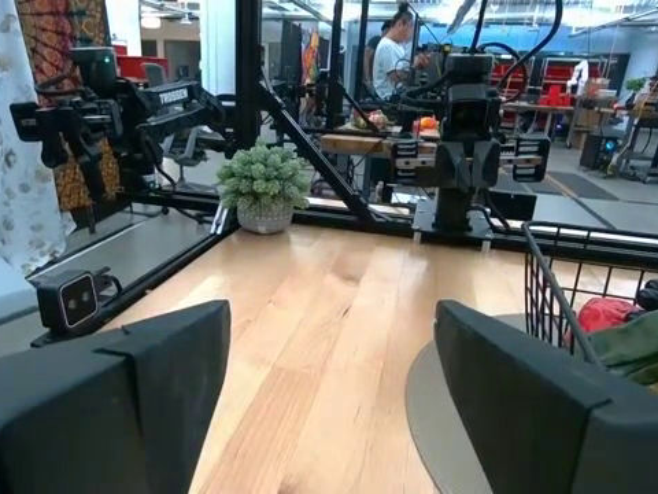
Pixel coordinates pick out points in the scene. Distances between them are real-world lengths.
Distance between point [607, 61] and point [113, 166] please

500.4 cm

Quick one: how much further out is point [607, 61] than point [305, 137]?

364.4 cm

closer one? point [283, 205] / point [651, 139]

point [283, 205]

In the actual world, point [305, 137] is how far from point [651, 139]?

504.8 cm

So which is further, point [409, 343] or point [113, 166]?

point [113, 166]

